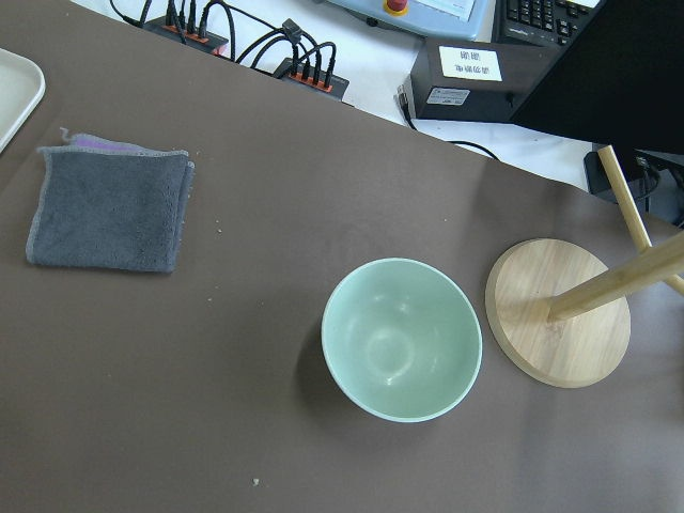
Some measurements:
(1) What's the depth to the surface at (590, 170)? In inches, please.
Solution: approximately 27.4 in
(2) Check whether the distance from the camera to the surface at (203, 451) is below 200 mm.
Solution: no
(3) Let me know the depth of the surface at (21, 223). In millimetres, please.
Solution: approximately 439 mm
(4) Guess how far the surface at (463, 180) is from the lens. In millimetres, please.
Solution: approximately 535 mm
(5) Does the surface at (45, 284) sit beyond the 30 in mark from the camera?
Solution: no
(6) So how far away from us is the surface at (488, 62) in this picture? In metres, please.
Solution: approximately 0.652 m
